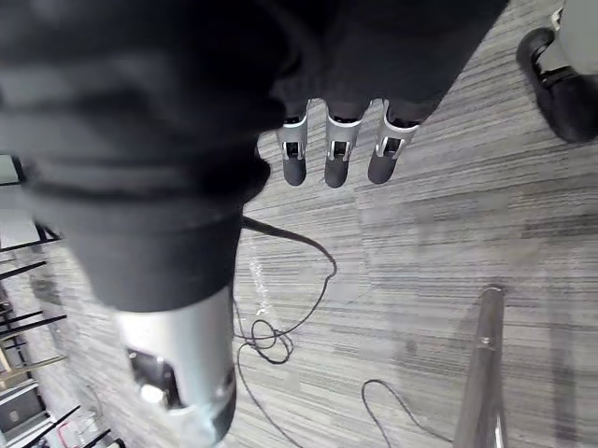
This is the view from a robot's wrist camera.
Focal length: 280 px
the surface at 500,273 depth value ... 57.9 cm.
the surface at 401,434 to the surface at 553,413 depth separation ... 22.4 cm.
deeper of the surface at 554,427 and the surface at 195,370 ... The surface at 554,427.
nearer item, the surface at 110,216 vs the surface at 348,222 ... The surface at 110,216.
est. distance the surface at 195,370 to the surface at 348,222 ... 69.9 cm.
